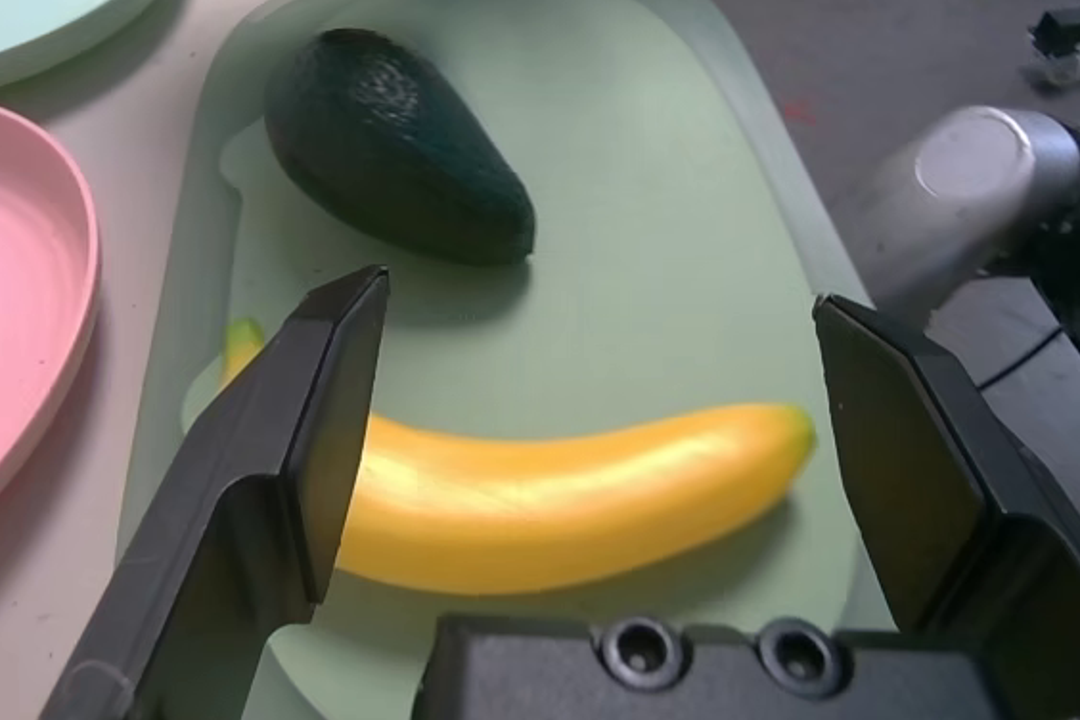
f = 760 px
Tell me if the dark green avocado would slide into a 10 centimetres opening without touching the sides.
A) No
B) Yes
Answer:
B) Yes
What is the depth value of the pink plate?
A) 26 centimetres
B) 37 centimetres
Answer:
A) 26 centimetres
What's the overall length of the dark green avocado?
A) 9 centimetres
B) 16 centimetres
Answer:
A) 9 centimetres
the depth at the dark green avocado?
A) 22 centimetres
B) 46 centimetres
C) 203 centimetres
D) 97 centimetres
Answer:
A) 22 centimetres
